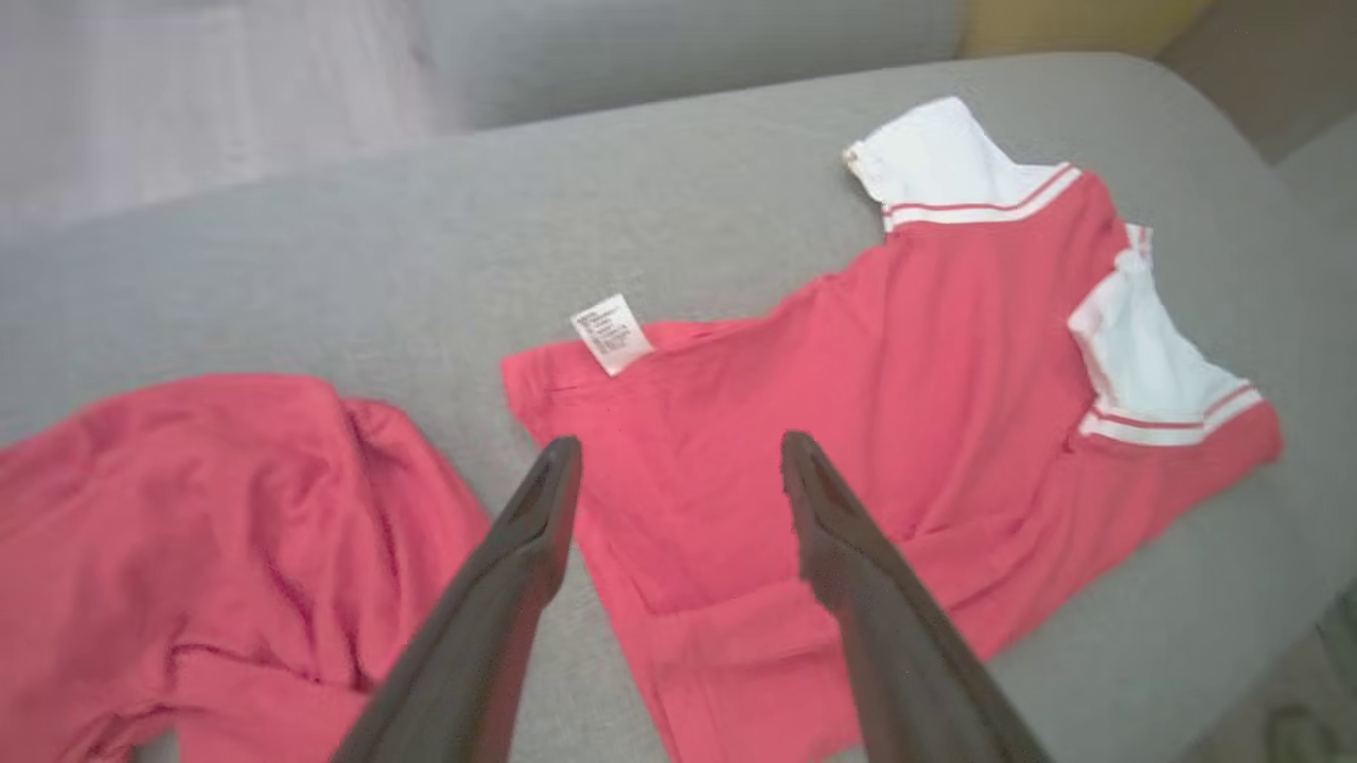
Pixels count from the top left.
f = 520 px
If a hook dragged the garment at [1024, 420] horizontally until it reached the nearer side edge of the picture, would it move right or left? right
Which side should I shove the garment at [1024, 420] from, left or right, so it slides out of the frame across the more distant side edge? right
